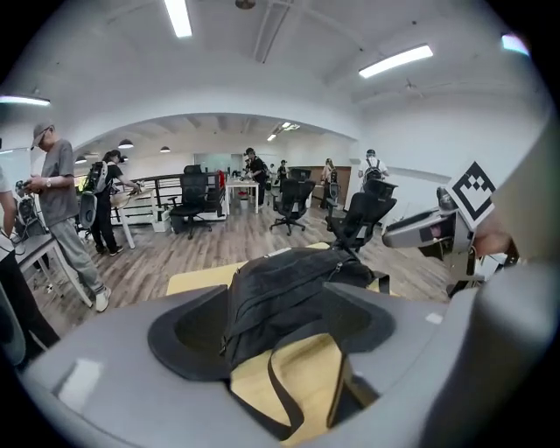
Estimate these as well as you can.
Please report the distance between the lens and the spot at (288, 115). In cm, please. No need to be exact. About 225 cm.
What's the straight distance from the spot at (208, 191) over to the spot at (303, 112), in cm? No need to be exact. About 260 cm.
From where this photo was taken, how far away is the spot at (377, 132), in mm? About 2426 mm.
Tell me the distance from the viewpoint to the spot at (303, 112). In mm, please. About 2296 mm.
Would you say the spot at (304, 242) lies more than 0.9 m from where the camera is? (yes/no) Yes.
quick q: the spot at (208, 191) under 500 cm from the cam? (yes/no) Yes.
